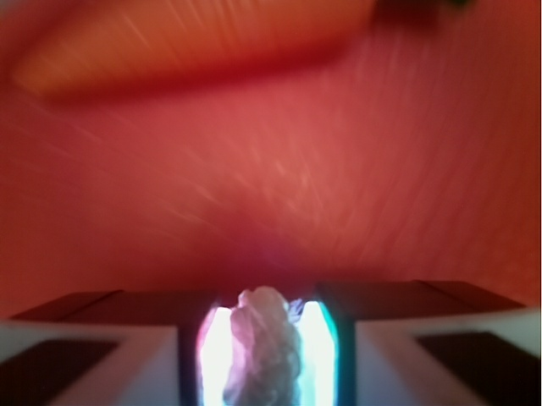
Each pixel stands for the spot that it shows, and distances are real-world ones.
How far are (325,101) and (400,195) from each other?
0.046 m

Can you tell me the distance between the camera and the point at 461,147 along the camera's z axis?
0.104m

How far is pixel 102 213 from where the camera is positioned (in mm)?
105

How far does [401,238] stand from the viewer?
4.13 inches

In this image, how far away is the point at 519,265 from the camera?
10.5 cm

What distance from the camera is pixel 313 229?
105 millimetres

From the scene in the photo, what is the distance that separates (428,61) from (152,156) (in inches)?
4.44

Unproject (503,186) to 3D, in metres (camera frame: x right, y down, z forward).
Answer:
(0.100, -0.008, 0.105)

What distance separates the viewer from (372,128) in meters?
0.104

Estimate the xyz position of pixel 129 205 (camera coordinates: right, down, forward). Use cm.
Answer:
(-4.9, 0.0, 10.6)

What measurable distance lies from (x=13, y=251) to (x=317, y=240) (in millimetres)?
121

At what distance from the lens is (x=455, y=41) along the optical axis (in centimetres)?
10.3

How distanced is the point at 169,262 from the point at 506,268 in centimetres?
13.7

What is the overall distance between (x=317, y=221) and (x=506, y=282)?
8.5cm

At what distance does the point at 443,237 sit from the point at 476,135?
0.140 feet

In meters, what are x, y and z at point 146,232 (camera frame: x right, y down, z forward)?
(-0.043, 0.010, 0.106)

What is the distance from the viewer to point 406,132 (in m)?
0.104

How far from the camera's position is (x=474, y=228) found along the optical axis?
0.106 m
